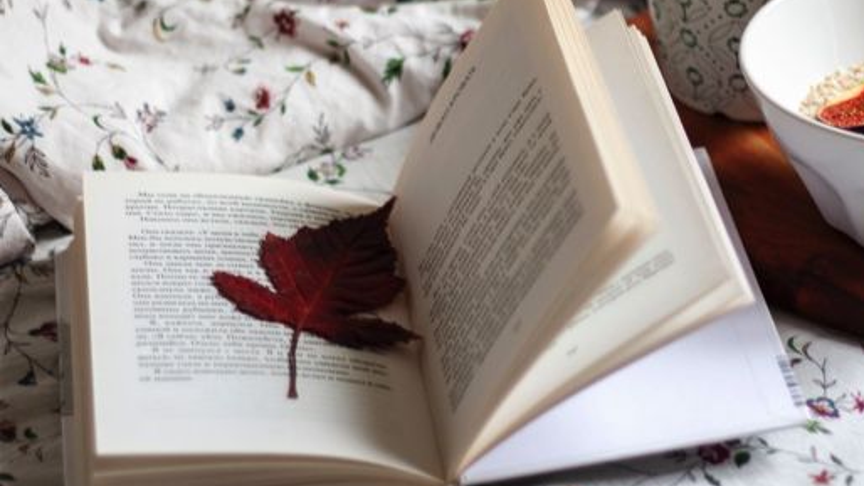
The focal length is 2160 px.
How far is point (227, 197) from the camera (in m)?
0.830
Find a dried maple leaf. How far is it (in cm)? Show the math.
Location: (325, 285)
Edge pixels: (226, 298), (399, 278)
Size in pixels = √((399 − 226)² + (298 − 278)²) = 174 px
Real size ≈ 6.5 cm
Depth = focal length × real size / size in pixels = 2160 × 6.5 / 174 = 80.7 cm
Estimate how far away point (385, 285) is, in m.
0.807
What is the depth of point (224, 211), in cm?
82.3
